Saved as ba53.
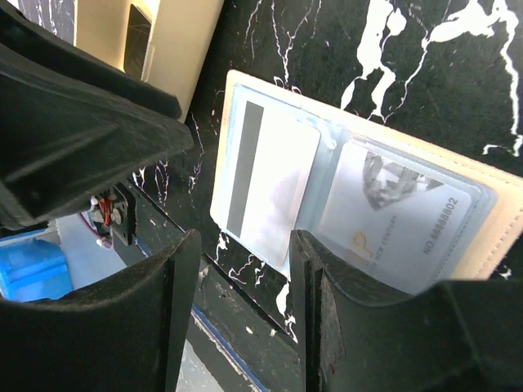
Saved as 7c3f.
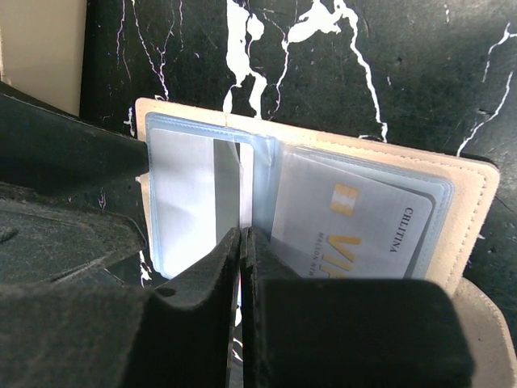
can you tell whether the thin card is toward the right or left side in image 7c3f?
right
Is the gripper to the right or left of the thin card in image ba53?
left
